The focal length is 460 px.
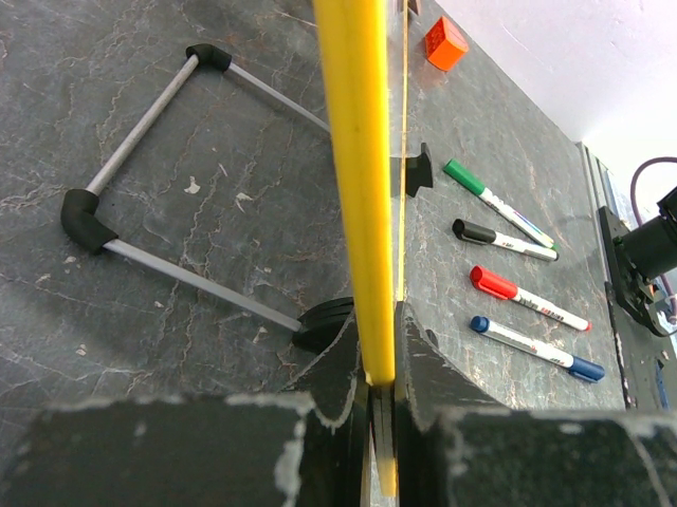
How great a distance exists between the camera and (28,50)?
0.699ft

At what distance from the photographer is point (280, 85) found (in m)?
0.31

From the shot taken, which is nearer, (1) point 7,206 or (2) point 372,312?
(2) point 372,312

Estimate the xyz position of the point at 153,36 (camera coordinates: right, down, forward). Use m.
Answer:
(-0.101, -0.119, 0.264)

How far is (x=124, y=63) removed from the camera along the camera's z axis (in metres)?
0.24

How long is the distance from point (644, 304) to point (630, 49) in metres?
0.42

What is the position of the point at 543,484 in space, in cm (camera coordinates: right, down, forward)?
(1.4, 1.6, 3.0)

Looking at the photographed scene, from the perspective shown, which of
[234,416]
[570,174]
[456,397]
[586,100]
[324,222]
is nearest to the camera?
[234,416]

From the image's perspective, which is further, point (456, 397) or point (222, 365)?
point (222, 365)

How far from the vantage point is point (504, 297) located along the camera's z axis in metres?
0.32

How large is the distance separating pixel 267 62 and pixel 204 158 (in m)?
0.11

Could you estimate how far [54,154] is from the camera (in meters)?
0.19

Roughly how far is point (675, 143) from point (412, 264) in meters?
0.70

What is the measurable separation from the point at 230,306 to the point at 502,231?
0.27m

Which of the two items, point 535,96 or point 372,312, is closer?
point 372,312

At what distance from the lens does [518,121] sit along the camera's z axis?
1.935ft

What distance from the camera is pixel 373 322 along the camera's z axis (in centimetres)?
8.0

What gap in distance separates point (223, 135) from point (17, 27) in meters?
0.09

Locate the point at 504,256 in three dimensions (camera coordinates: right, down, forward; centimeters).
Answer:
(13.6, 0.2, 36.5)

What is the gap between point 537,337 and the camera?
1.078 ft

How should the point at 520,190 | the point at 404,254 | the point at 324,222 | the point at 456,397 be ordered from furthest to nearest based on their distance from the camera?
the point at 520,190, the point at 404,254, the point at 324,222, the point at 456,397

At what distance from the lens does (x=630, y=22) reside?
2.059 feet

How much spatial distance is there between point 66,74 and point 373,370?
207 mm
